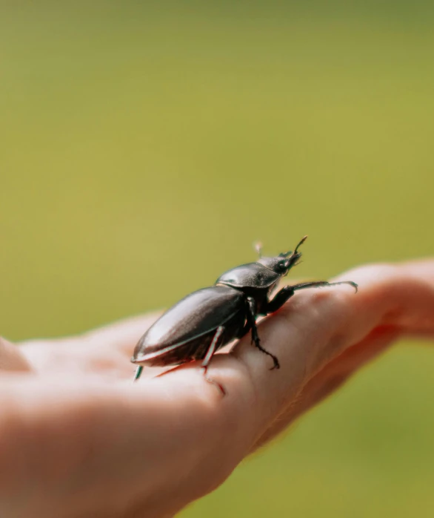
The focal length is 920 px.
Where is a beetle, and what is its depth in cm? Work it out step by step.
Pixel: (222, 314)
Edges: (135, 363), (351, 280)
Size in the image = √((351 − 135)² + (363 − 280)²) = 231 px
Actual size ≈ 3.6 cm
Depth = focal length × actual size / size in the image = 920 × 3.6 / 231 = 14.3 cm
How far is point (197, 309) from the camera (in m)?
0.143
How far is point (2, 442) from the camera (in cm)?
10.5
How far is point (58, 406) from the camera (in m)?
0.109
